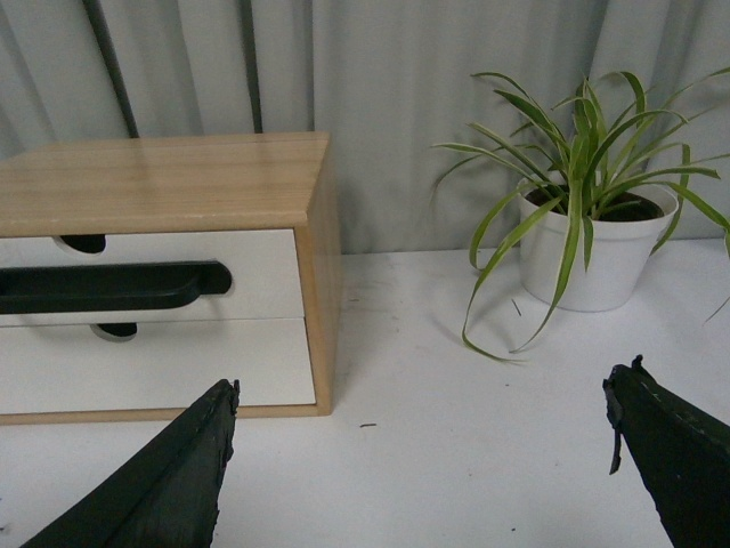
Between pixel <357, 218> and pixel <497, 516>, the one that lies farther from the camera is pixel <357, 218>.
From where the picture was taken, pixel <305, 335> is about 38.2 centimetres away.
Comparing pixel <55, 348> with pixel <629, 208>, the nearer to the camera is pixel <55, 348>.
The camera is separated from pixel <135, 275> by 33.8 centimetres.
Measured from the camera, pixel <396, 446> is 40.9 centimetres away.
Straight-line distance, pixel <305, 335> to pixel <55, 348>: 21.9 centimetres.
